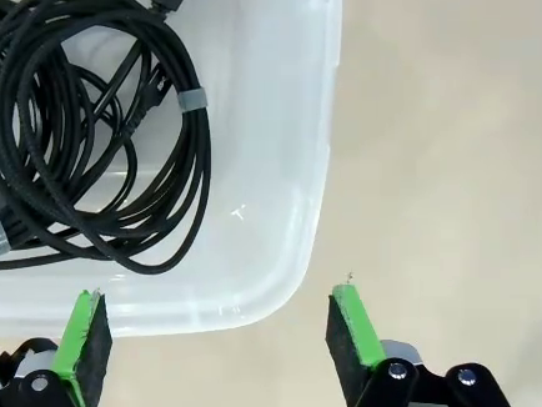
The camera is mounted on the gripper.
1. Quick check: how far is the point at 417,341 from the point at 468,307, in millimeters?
62 millimeters.
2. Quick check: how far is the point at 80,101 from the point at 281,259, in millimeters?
125 millimeters.
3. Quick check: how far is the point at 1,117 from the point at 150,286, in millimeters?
173 millimeters.
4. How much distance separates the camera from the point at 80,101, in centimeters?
20.8 centimeters.
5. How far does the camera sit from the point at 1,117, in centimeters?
16.8 centimeters.
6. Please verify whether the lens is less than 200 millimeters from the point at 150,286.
No.
